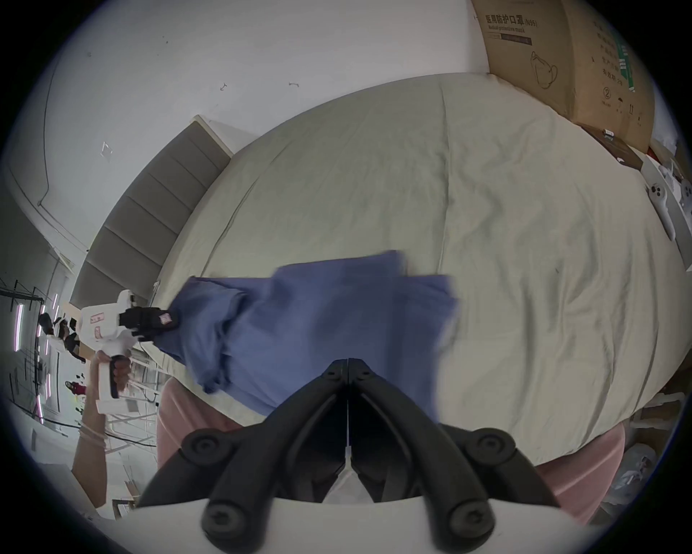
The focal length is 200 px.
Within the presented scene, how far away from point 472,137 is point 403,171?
159mm

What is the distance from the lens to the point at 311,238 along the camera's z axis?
0.285 meters

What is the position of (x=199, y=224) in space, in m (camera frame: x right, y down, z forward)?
(-0.512, -0.183, 0.583)

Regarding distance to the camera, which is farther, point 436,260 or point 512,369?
point 436,260

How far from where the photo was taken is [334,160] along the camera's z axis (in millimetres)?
373

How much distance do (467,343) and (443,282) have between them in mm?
62

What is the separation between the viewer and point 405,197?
0.251 metres

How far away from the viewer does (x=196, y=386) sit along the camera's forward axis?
24.7 cm

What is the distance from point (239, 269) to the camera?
1.079ft

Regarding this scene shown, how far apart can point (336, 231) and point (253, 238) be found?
0.592 ft

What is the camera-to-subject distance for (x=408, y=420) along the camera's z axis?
5.6 centimetres

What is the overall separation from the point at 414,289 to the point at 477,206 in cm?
13.3

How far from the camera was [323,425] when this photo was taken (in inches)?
2.59

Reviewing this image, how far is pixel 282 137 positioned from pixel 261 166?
0.695 feet

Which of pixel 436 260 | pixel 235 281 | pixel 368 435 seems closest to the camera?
pixel 368 435

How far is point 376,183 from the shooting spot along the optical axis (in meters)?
0.287

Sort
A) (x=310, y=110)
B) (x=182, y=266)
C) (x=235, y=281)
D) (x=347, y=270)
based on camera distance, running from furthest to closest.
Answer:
(x=310, y=110) → (x=182, y=266) → (x=235, y=281) → (x=347, y=270)

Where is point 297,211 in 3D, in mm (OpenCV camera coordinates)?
(-83, -113, 333)

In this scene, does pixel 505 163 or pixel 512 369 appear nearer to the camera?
pixel 512 369

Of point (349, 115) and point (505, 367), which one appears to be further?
point (349, 115)

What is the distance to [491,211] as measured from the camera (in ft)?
0.625

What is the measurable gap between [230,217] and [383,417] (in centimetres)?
54.5

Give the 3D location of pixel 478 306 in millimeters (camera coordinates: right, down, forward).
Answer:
(119, 26, 159)
